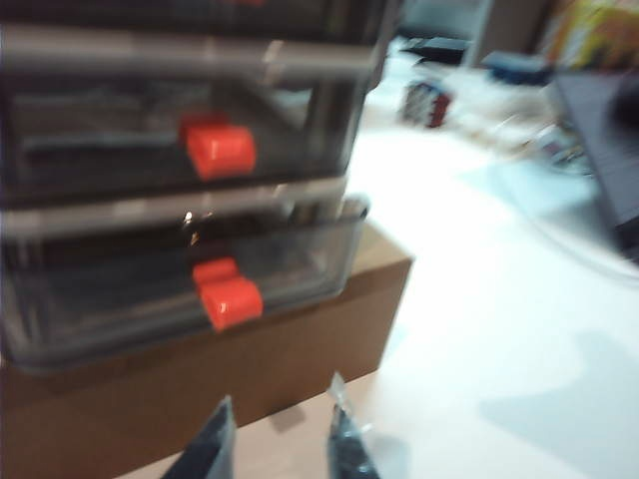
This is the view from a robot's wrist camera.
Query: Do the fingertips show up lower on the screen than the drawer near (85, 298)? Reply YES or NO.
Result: YES.
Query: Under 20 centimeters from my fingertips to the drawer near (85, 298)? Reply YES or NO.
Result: YES.
